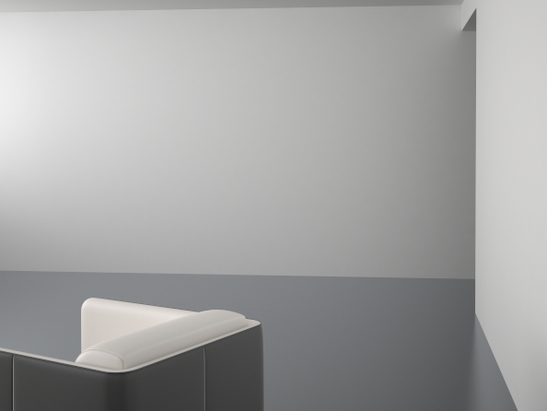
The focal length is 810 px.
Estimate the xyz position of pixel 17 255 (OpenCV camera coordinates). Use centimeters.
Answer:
(-248, 48, 805)

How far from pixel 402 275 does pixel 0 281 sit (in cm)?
365

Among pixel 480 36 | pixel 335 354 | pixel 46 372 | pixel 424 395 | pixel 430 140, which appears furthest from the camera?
pixel 430 140

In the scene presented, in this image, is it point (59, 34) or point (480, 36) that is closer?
point (480, 36)

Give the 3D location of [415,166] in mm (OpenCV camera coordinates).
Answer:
(1309, -360, 7392)

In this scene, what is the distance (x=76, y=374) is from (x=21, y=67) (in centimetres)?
604

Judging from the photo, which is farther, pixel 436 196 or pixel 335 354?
pixel 436 196

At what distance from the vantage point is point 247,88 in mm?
7564

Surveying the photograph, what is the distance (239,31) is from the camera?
24.7 feet

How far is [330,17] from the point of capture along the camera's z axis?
24.2 feet

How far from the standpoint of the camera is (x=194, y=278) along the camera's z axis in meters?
7.55

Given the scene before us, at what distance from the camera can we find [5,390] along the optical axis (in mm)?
2599

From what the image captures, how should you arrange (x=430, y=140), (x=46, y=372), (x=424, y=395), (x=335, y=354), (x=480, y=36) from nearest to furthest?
(x=46, y=372)
(x=424, y=395)
(x=335, y=354)
(x=480, y=36)
(x=430, y=140)

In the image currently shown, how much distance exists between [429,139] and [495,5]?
2739mm

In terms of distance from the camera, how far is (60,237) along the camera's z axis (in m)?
7.97

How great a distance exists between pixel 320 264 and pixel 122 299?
6.30 ft

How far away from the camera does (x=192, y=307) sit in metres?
6.33

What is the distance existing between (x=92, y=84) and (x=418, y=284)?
3.59 meters

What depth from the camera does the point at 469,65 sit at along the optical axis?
7236mm

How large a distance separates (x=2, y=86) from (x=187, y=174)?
6.60 ft

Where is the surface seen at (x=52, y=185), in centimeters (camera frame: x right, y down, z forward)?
(-213, -20, 794)

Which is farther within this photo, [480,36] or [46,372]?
[480,36]

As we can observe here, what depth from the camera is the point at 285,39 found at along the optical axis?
747 cm
